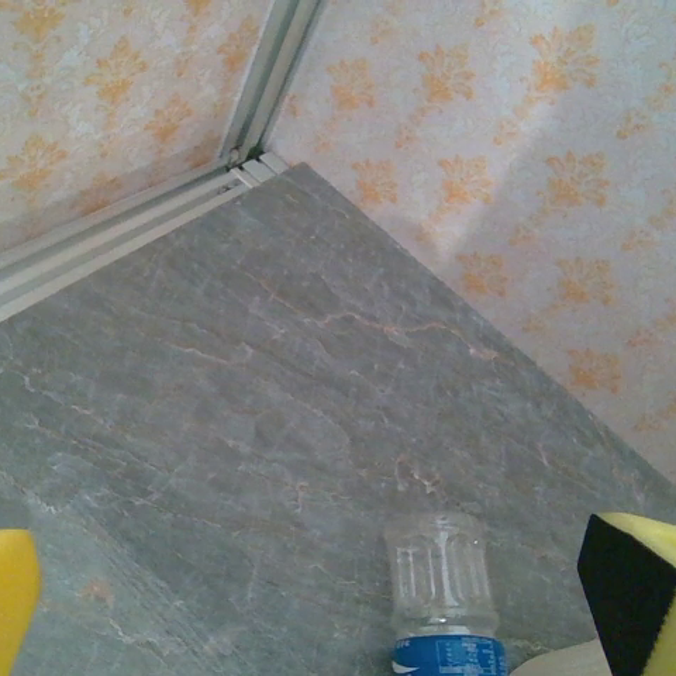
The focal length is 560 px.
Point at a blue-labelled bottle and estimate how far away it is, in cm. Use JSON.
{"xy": [442, 618], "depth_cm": 31.3}
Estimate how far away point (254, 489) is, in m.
0.369
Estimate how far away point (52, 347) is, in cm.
36.8
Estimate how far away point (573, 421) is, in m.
0.539
